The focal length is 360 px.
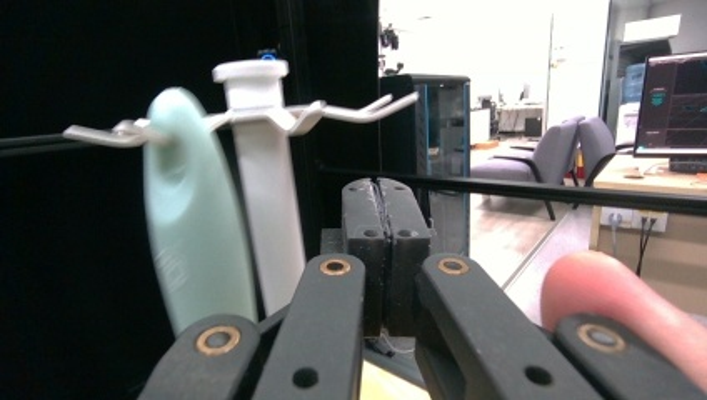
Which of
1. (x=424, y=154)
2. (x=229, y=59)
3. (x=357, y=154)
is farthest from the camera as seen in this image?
(x=424, y=154)

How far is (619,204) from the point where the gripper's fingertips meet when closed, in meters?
1.005

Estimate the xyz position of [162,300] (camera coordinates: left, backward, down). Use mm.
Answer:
(603, -1145, 322)

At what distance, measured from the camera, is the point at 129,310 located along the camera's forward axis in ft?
3.516

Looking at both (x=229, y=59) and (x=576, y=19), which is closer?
(x=229, y=59)

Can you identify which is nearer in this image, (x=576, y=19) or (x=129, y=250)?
(x=129, y=250)

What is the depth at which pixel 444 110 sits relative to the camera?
5.543ft

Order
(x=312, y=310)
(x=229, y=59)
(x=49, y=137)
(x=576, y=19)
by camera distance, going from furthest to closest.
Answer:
(x=576, y=19)
(x=229, y=59)
(x=49, y=137)
(x=312, y=310)

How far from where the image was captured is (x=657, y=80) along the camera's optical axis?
50.92 inches

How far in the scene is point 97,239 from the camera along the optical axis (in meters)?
0.988

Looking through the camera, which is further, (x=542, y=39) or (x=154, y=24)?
(x=542, y=39)

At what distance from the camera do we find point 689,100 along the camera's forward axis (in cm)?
126.7

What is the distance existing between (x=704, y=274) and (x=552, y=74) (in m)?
3.395

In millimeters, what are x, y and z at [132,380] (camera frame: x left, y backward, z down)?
(679, -1109, 560)

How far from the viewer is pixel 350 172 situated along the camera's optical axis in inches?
54.47

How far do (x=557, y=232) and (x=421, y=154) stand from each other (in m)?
1.781

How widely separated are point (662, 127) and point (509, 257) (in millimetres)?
1250

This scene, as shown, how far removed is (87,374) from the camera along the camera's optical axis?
1011 millimetres

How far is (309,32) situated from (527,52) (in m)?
3.624

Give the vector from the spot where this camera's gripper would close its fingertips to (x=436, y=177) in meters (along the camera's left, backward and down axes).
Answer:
(-0.258, -1.047, -0.077)

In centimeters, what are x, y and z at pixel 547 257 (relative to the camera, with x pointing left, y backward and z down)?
(-126.1, -232.9, 37.5)

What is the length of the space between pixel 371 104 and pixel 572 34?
3.559 metres

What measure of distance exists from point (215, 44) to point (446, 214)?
4.258 ft

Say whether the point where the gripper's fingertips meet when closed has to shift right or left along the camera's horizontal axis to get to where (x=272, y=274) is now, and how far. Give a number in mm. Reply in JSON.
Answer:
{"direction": "left", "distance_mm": 42}

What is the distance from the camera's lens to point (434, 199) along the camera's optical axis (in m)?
1.712

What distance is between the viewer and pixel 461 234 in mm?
2071

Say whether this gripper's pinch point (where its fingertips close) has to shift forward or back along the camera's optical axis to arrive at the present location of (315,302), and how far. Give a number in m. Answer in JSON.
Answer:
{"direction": "back", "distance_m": 0.048}
